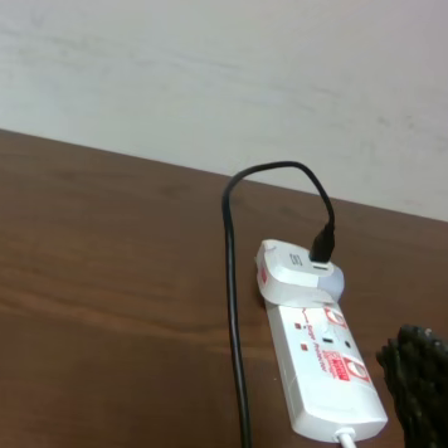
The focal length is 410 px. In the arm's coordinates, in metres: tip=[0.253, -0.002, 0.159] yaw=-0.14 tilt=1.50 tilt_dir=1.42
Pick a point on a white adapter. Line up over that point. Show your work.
White adapter: at (335, 405)
Spot straight below the gripper: below the picture
Error right in the picture ≈ 0.130 m
Error up in the picture ≈ 0.111 m
Picture right, in the arm's axes = (cos(yaw), sin(yaw)) = (cos(-0.14), sin(-0.14)) = (0.990, -0.140)
Picture up, in the arm's axes = (-sin(yaw), cos(yaw)) = (0.140, 0.990)
Move = error right × picture right + error up × picture up = 0.130 × (0.990, -0.140) + 0.111 × (0.140, 0.990) = (0.144, 0.092) m
New position = tip + move = (0.253, -0.002) + (0.144, 0.092) = (0.397, 0.090) m
Distance to move = √(0.144² + 0.092²) = 0.171 m
Lined up before the move (within 0.02 m)? 0.171 ≥ 0.02, so no
